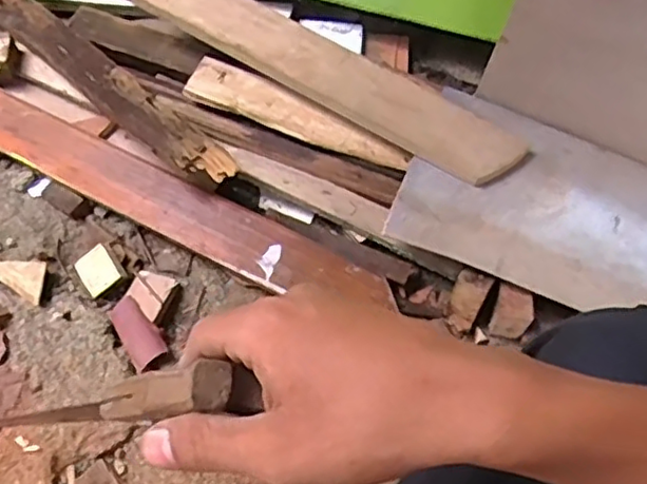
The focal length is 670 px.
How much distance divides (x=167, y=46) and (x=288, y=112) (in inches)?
9.19

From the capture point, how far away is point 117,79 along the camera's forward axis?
0.922 metres

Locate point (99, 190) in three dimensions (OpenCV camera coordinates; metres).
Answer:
(-0.303, -0.070, 0.898)

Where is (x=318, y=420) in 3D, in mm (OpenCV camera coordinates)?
(-2, 62, 232)

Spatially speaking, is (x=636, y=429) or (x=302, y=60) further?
(x=302, y=60)

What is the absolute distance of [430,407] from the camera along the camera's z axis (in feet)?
0.755

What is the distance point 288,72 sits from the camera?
917 mm

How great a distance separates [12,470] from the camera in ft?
2.442

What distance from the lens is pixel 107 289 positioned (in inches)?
34.26

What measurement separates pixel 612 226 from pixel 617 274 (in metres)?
0.079

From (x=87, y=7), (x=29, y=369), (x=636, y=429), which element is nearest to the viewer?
(x=636, y=429)

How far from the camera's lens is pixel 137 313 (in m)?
0.838

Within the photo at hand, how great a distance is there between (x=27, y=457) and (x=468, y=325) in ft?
1.794

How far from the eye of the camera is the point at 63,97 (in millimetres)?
980

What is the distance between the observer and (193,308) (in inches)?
34.36

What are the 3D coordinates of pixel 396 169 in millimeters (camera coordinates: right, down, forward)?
(98, -98, 911)

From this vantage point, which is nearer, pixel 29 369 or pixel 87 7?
pixel 29 369

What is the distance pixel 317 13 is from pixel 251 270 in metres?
0.468

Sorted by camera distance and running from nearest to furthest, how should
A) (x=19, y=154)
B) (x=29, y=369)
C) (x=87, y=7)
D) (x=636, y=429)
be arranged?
(x=636, y=429) < (x=29, y=369) < (x=19, y=154) < (x=87, y=7)

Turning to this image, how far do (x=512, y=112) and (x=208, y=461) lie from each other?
811mm

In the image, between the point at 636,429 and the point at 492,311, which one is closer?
the point at 636,429

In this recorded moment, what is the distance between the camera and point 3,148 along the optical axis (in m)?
0.925

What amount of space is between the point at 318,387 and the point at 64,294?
2.337 feet
